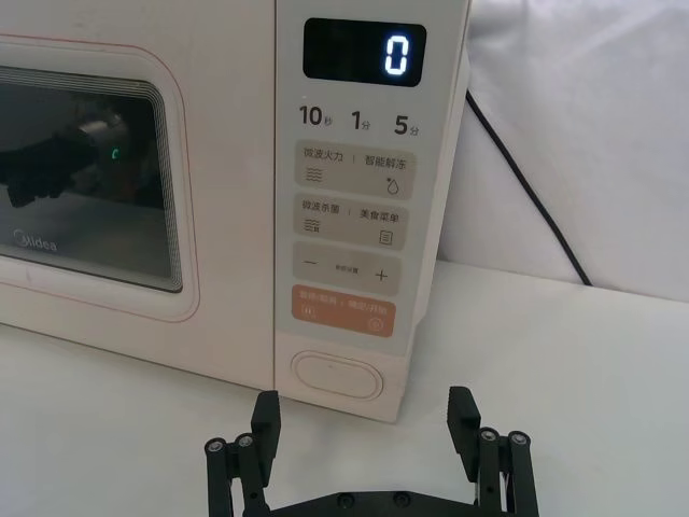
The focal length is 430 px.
How far does the orange-red key at (342, 310) extend at its longest?
A) 0.031 m B) 0.058 m C) 0.106 m D) 0.196 m
-> B) 0.058 m
What's the distance to the button at (339, 375) from the camera position?
A) 0.131 m B) 0.251 m
-> B) 0.251 m
longest dimension the button at (339, 375)
A) 0.027 m B) 0.055 m
-> B) 0.055 m
